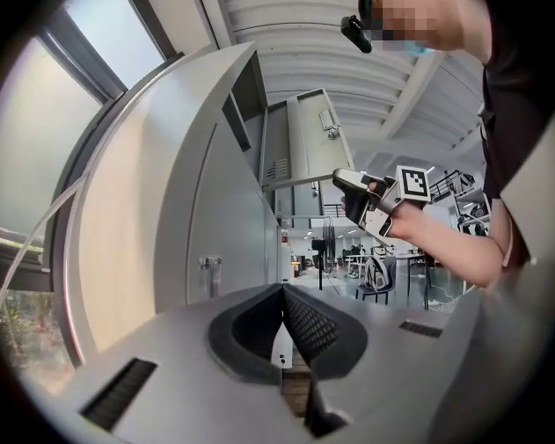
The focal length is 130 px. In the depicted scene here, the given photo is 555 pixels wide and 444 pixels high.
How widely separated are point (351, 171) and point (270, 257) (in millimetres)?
376

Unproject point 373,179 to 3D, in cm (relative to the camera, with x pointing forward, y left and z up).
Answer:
(21.9, -18.6, 8.2)

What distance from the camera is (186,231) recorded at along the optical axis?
0.306ft

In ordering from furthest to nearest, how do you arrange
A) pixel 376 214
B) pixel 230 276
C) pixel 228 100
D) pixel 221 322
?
pixel 228 100, pixel 376 214, pixel 230 276, pixel 221 322

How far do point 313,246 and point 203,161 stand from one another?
1739 millimetres

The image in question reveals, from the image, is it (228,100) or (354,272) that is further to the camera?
(354,272)

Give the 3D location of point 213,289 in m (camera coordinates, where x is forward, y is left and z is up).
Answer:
(0.122, 0.066, -0.070)

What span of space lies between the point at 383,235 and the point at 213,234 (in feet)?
0.926

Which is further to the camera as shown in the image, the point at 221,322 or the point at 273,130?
the point at 273,130

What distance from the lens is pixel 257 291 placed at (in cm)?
9.4

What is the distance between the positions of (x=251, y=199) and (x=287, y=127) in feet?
1.221

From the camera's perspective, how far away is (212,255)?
0.128 metres

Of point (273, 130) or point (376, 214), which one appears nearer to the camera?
point (376, 214)

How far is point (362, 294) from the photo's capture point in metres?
1.372

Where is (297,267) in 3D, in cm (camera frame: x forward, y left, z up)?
(466.9, -73.4, -167.1)

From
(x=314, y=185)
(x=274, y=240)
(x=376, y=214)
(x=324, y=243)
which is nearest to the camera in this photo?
(x=376, y=214)

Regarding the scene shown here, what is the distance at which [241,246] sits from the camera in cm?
21.2

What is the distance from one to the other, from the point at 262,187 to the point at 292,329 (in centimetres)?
35.4

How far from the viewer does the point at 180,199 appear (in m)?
0.086

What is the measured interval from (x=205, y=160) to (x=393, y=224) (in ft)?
1.036

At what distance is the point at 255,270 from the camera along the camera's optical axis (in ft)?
0.935

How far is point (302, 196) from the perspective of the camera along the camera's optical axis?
0.696 m

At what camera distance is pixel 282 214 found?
0.672 m
